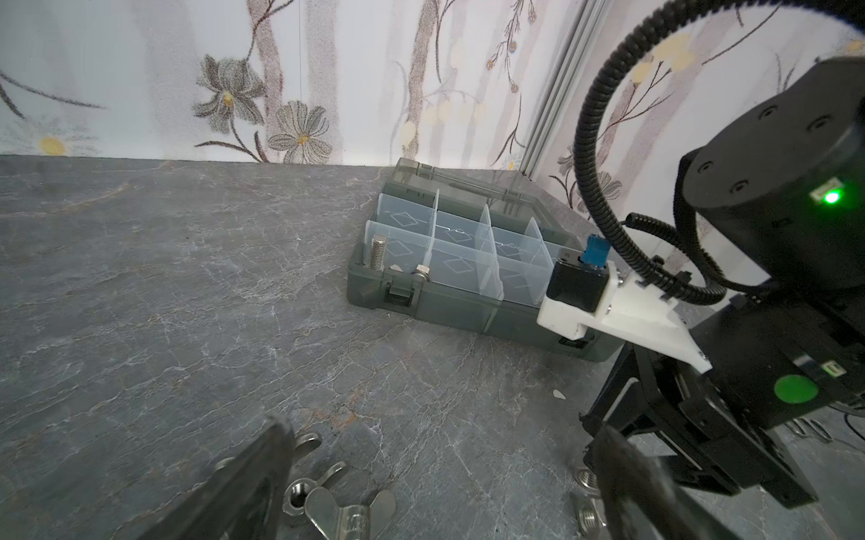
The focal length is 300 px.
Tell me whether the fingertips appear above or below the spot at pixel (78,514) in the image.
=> Above.
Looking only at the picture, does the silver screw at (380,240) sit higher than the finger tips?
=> Yes.
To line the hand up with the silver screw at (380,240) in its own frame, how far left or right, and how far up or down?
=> 6.0 centimeters to the left, 2.7 centimeters down.
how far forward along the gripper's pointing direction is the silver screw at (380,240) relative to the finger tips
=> 21.8 centimeters.
